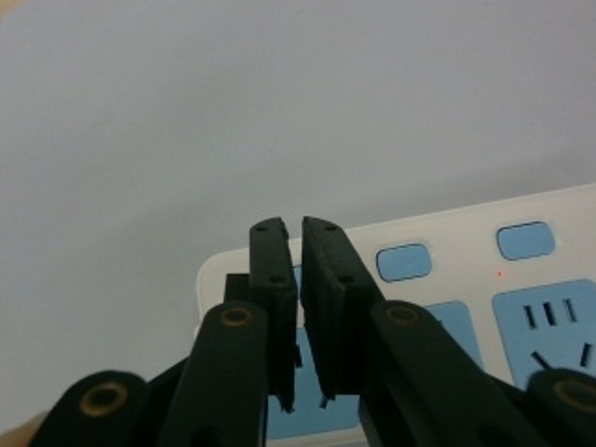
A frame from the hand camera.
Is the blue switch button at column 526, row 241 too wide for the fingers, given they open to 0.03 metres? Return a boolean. False
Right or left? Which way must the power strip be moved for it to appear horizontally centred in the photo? left
